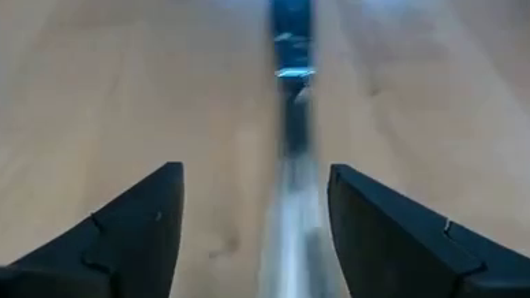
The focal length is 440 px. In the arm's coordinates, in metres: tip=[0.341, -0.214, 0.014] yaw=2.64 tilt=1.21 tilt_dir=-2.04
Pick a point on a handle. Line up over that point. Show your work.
Handle: pixel (295, 196)
Going straight down, the gripper lands at: (254, 237)
Offset right in the picture: about 0.013 m
Offset up in the picture: about 0.014 m
Picture right, in the arm's axes = (cos(yaw), sin(yaw)) = (cos(2.64), sin(2.64)) = (-0.877, 0.481)
Picture up, in the arm's axes = (-sin(yaw), cos(yaw)) = (-0.481, -0.877)
Move = offset right * picture right + offset up * picture up = 0.013 * (-0.877, 0.481) + 0.014 * (-0.481, -0.877) = (-0.018, -0.006) m
New position = tip + move = (0.341, -0.214) + (-0.018, -0.006) = (0.323, -0.220) m
Distance to move = sqrt((-0.018)^2 + (-0.006)^2) = 0.019 m
Lined up already (within 0.02 m)? 0.019 < 0.02, so yes
